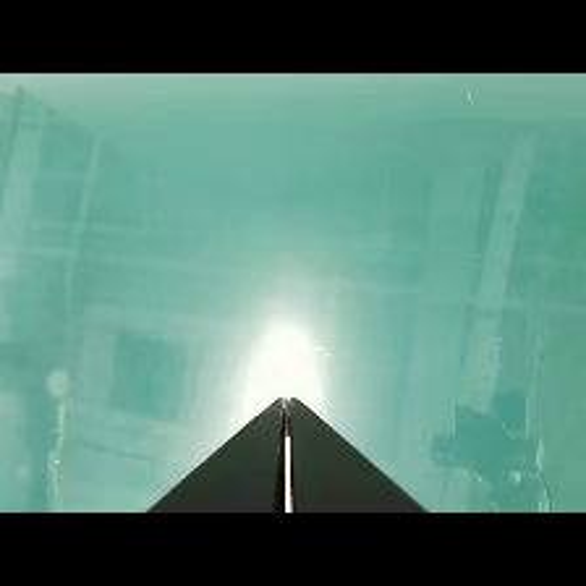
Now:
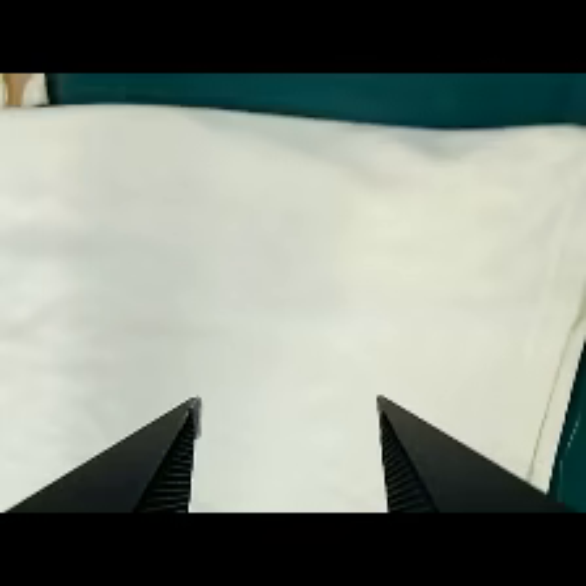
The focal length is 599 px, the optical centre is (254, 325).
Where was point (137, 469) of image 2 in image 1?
on the gripper
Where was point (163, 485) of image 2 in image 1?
on the gripper
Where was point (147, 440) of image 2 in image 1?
on the gripper
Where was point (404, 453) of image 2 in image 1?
on the gripper
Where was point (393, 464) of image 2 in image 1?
on the gripper
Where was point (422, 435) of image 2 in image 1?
on the gripper
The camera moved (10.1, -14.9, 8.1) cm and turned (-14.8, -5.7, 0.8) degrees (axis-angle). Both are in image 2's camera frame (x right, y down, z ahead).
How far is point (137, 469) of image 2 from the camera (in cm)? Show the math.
In image 1: it moves with the camera, so can't triangulate
Estimated depth ~ 12.3 cm
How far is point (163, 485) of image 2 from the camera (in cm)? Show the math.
In image 1: it moves with the camera, so can't triangulate
Estimated depth ~ 13.5 cm
